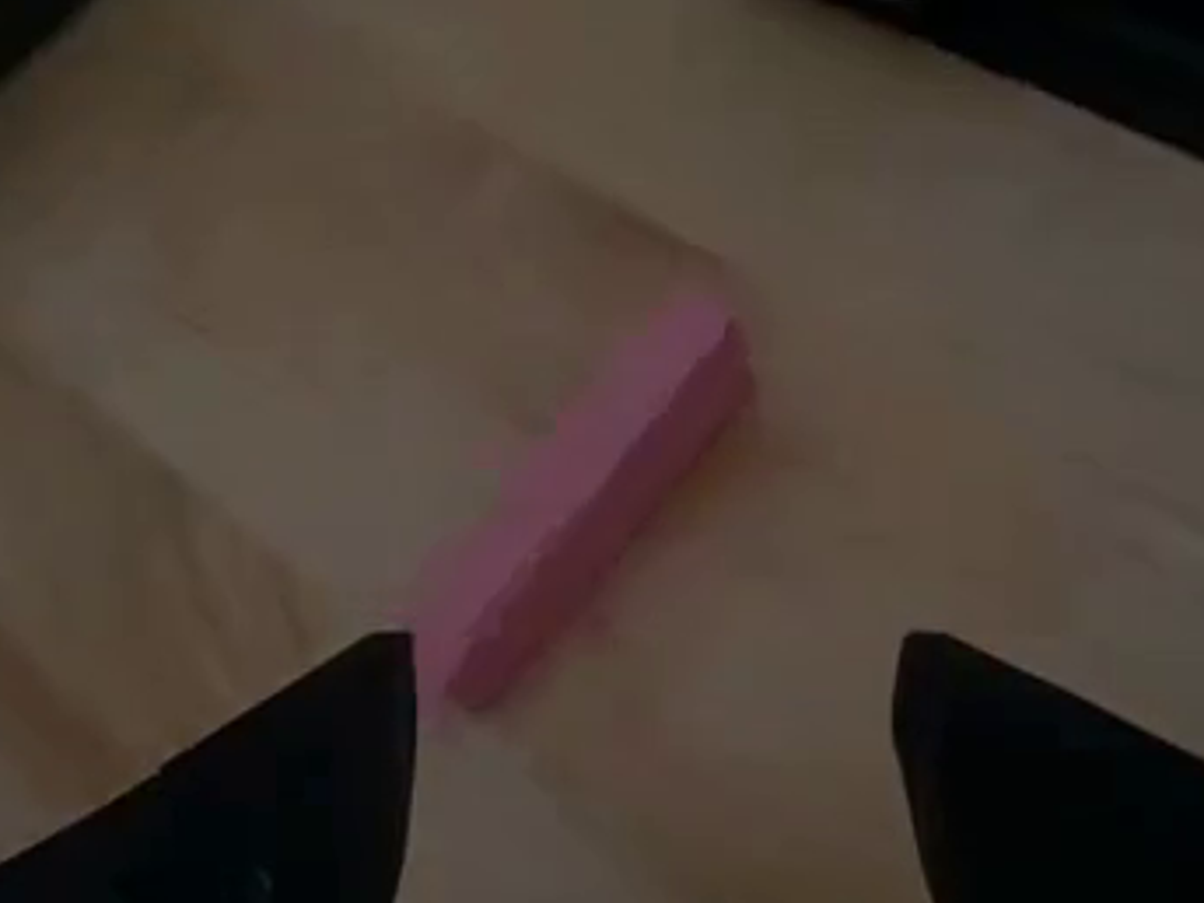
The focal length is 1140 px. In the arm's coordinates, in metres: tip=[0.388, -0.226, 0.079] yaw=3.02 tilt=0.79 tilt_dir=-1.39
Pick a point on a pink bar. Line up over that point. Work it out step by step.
Pink bar: at (523, 572)
Spot straight below the gripper: (769, 794)
Gap right in the image ≈ -0.032 m
Gap up in the image ≈ 0.031 m
Image right, in the arm's axes = (cos(yaw), sin(yaw)) = (cos(3.02), sin(3.02)) = (-0.993, 0.121)
Image up, in the arm's axes = (-sin(yaw), cos(yaw)) = (-0.121, -0.993)
Move = gap right × image right + gap up × image up = -0.032 × (-0.993, 0.121) + 0.031 × (-0.121, -0.993) = (0.028, -0.035) m
Goal = tip + move = (0.388, -0.226) + (0.028, -0.035) = (0.416, -0.261) m
Length of the move = √(0.028² + (-0.035)²) = 0.045 m
Lined up already (within 0.02 m)? 0.045 ≥ 0.02, so no
